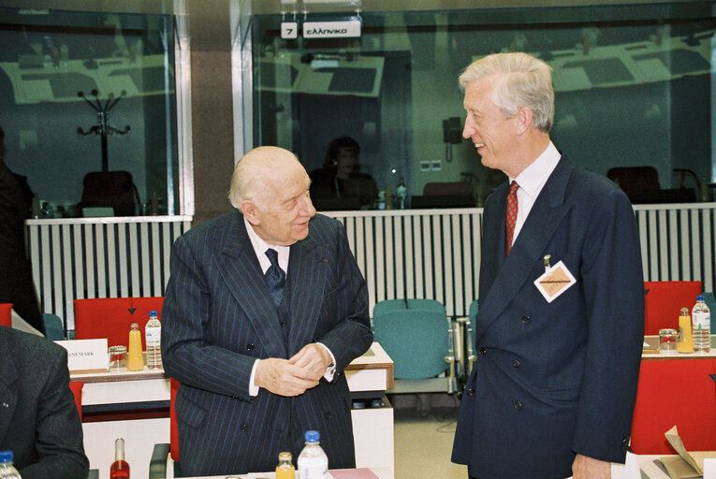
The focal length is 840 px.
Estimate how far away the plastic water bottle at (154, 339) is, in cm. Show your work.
Edges: (152, 310), (153, 369)
Actual span ~ 32.0 cm
Span in pixels = sqrt((153 - 152)**2 + (369 - 310)**2) = 59 px
Depth = focal length * actual span / span in pixels = 840 * 32.0 / 59 = 455.6 cm
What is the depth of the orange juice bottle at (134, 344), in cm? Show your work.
Edges: (135, 322), (135, 371)
Actual span ~ 26.4 cm
Span in pixels = 371 - 322 = 49 px
Depth = focal length * actual span / span in pixels = 840 * 26.4 / 49 = 452.6 cm
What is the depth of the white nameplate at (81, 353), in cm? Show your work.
Edges: (54, 342), (107, 339)
Actual span ~ 28.4 cm
Span in pixels = sqrt((107 - 54)**2 + (342 - 339)**2) = 53 px
Depth = focal length * actual span / span in pixels = 840 * 28.4 / 53 = 450.1 cm
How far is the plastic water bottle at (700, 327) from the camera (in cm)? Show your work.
Edges: (701, 294), (701, 352)
Actual span ~ 35.4 cm
Span in pixels = 352 - 294 = 58 px
Depth = focal length * actual span / span in pixels = 840 * 35.4 / 58 = 512.7 cm
